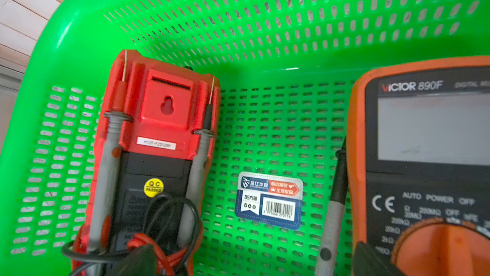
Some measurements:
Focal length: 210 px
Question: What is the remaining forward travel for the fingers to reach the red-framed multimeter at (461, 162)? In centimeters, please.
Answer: 1.7 centimeters

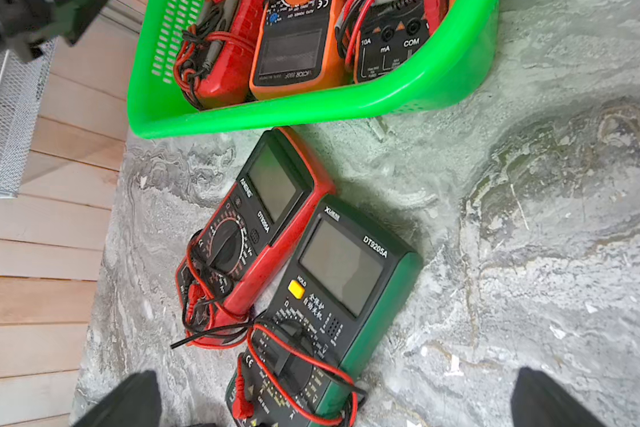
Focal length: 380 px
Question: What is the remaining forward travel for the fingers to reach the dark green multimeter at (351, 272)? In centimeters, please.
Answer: 13.9 centimeters

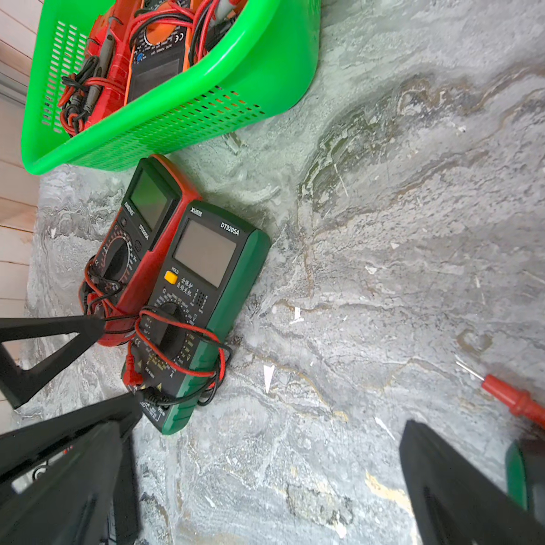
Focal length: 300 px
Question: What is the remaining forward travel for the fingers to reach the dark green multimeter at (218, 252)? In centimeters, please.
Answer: 15.8 centimeters

